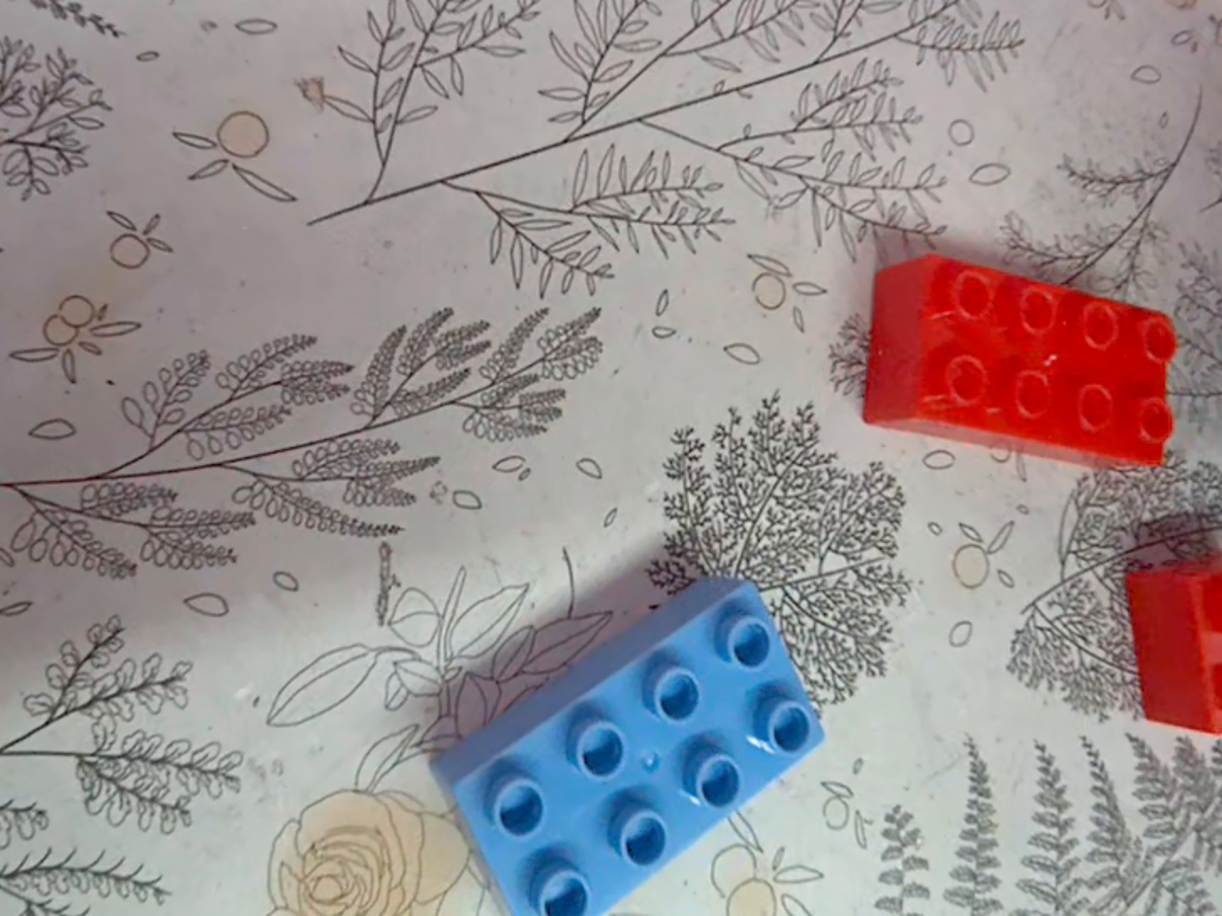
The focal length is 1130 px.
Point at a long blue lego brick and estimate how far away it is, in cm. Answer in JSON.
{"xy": [666, 731], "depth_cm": 19.8}
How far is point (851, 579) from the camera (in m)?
0.24
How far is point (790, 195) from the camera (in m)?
0.24
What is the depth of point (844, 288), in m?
0.24
